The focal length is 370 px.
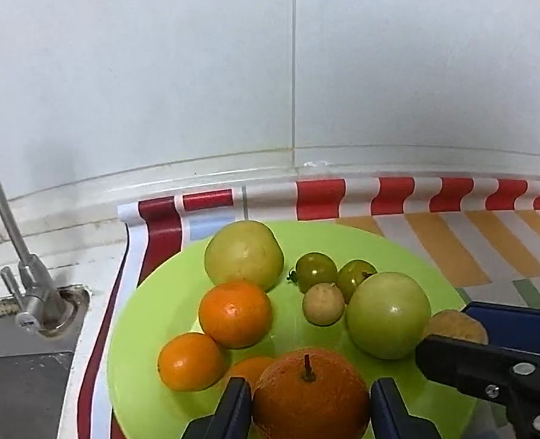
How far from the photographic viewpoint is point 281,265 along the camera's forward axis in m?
0.239

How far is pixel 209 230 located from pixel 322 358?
0.224 metres

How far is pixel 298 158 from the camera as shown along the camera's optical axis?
32.7 centimetres

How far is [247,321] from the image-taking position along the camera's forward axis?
195 millimetres

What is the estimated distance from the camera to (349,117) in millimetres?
312

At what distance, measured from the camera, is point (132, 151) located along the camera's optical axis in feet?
0.998

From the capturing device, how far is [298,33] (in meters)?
0.269

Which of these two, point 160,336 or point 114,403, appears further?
point 160,336

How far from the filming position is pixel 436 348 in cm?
11.7

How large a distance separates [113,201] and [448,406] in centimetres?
29.7

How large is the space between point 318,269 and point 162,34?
21.5 cm

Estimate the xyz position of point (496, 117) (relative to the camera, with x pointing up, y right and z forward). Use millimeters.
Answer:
(116, 223, 318)

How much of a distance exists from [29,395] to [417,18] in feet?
1.386

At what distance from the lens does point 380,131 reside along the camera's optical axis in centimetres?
32.1

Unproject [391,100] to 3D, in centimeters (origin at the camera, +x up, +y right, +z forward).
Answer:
(10.9, 10.3, 30.6)

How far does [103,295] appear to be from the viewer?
267mm

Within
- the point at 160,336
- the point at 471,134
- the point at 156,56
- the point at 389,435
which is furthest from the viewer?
the point at 471,134

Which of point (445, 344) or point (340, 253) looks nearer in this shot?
point (445, 344)

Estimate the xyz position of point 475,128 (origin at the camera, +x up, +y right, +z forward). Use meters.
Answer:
(0.100, 0.201, 0.324)

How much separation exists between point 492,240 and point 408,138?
0.124 meters

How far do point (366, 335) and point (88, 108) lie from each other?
0.275 m

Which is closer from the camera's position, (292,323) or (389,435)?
(389,435)

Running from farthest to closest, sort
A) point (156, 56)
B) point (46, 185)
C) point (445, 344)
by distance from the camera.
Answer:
point (46, 185)
point (156, 56)
point (445, 344)
